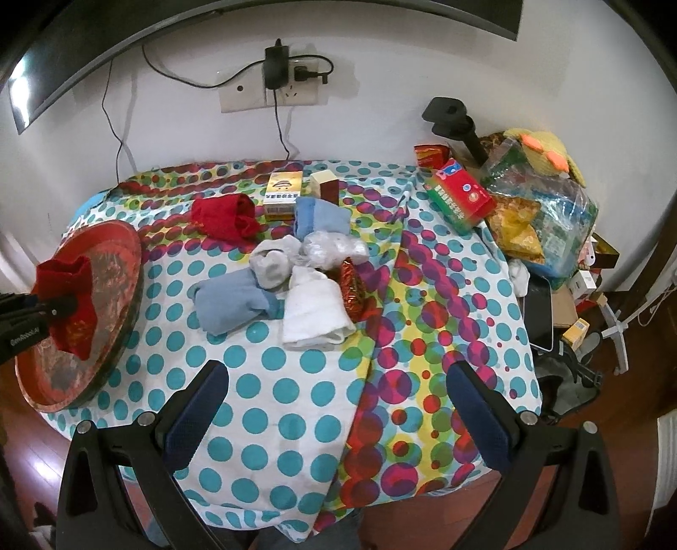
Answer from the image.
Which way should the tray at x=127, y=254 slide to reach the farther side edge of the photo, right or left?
right
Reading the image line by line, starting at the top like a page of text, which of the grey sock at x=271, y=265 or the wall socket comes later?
the grey sock
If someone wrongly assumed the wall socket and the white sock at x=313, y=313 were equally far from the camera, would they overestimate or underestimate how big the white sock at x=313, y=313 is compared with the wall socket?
overestimate
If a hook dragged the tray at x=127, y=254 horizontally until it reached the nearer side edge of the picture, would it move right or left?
left
